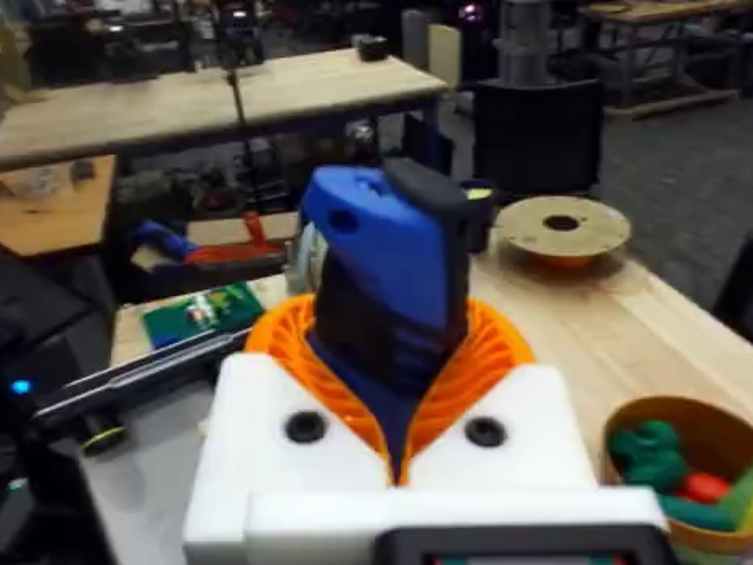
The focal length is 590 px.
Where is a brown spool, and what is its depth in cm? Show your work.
Location: (565, 229)
Opposite edges: (501, 232), (629, 232)
Apparent size = 629 - 501 = 128 px
True size ≈ 20.2 cm
Depth = focal length * true size / apparent size = 590 * 20.2 / 128 = 93.1 cm
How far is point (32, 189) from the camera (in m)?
1.613
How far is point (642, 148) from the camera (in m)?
3.613
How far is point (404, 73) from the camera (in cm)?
253.5
